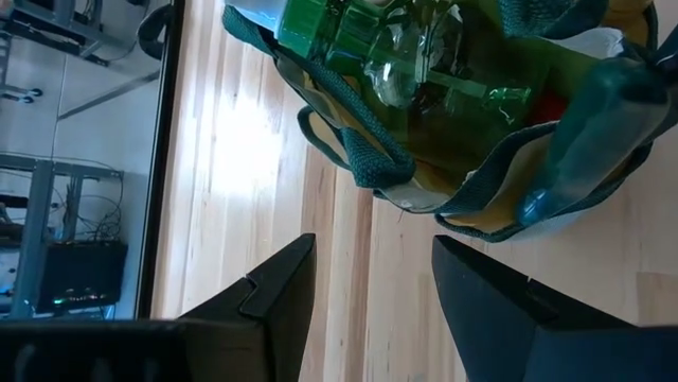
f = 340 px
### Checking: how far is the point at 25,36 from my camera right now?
approx. 310 cm

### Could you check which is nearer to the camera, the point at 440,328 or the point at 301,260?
the point at 301,260

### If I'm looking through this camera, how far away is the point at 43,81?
approx. 438 cm

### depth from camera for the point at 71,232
approx. 272 cm

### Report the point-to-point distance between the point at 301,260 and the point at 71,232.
approx. 342 cm

